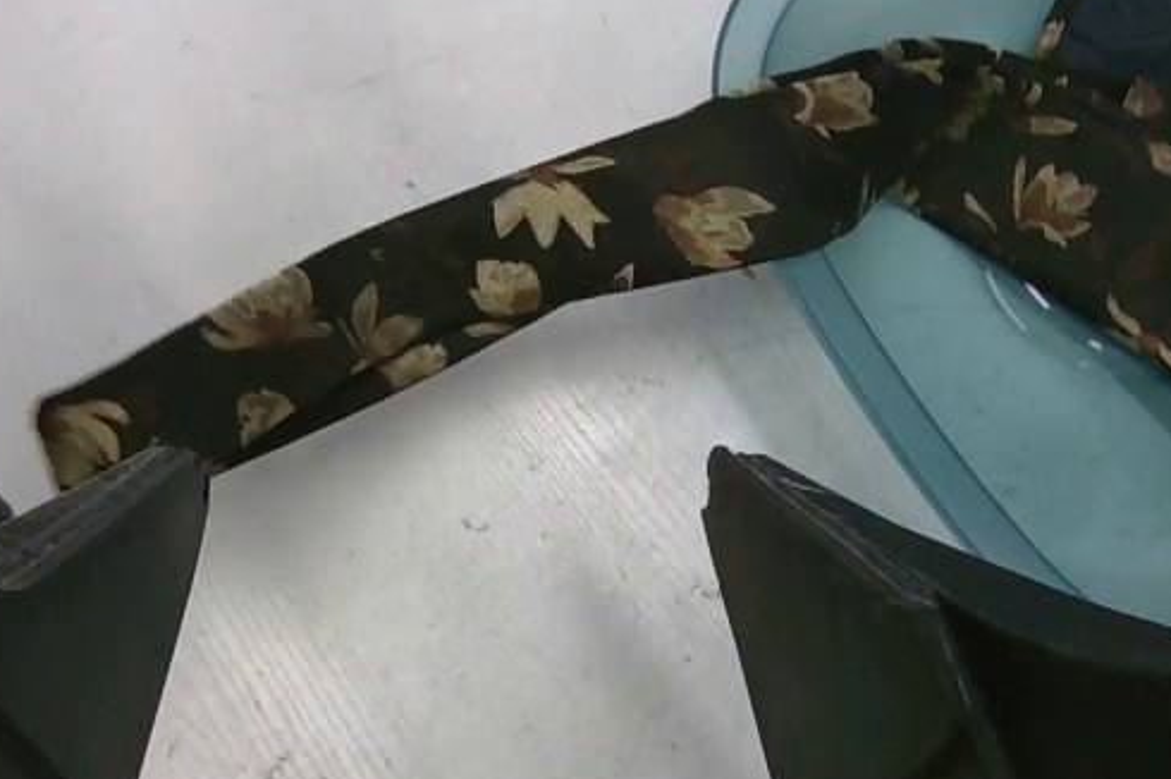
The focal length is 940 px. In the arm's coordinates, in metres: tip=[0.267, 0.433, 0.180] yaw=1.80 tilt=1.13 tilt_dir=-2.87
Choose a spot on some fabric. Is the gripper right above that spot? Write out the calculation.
Fabric: pixel (1078, 175)
Spot straight below the gripper: (489, 503)
Offset right in the image ≈ 0.193 m
Offset up in the image ≈ 0.100 m
Image right, in the arm's axes = (cos(yaw), sin(yaw)) = (cos(1.80), sin(1.80)) = (-0.227, 0.974)
Image up, in the arm's axes = (-sin(yaw), cos(yaw)) = (-0.974, -0.227)
Move = offset right × image right + offset up × image up = 0.193 × (-0.227, 0.974) + 0.100 × (-0.974, -0.227) = (-0.141, 0.165) m
Goal = tip + move = (0.267, 0.433) + (-0.141, 0.165) = (0.126, 0.598) m
Length of the move = √((-0.141)² + 0.165²) = 0.217 m
Lined up (within 0.02 m)? 0.217 ≥ 0.02, so no
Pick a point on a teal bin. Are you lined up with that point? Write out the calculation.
Teal bin: pixel (1069, 462)
Spot straight below the gripper: (489, 503)
Offset right in the image ≈ 0.190 m
Offset up in the image ≈ 0.011 m
Image right, in the arm's axes = (cos(yaw), sin(yaw)) = (cos(1.80), sin(1.80)) = (-0.227, 0.974)
Image up, in the arm's axes = (-sin(yaw), cos(yaw)) = (-0.974, -0.227)
Move = offset right × image right + offset up × image up = 0.190 × (-0.227, 0.974) + 0.011 × (-0.974, -0.227) = (-0.054, 0.183) m
Goal = tip + move = (0.267, 0.433) + (-0.054, 0.183) = (0.213, 0.616) m
Length of the move = √((-0.054)² + 0.183²) = 0.191 m
Lined up (within 0.02 m)? 0.191 ≥ 0.02, so no
